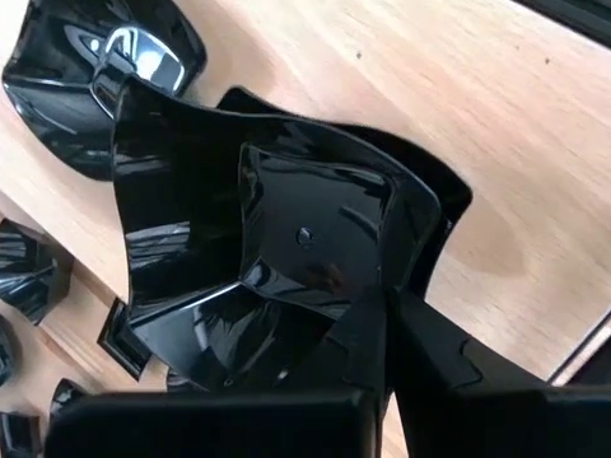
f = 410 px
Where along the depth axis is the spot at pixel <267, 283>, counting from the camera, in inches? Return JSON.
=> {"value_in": 5.4}
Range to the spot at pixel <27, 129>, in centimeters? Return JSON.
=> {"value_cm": 23.5}
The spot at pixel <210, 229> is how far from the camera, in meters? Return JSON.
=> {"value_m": 0.142}
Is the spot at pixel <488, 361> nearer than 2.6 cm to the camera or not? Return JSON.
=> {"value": false}
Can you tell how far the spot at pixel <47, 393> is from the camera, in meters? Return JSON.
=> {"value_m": 0.513}
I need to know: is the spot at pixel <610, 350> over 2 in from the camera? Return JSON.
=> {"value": true}
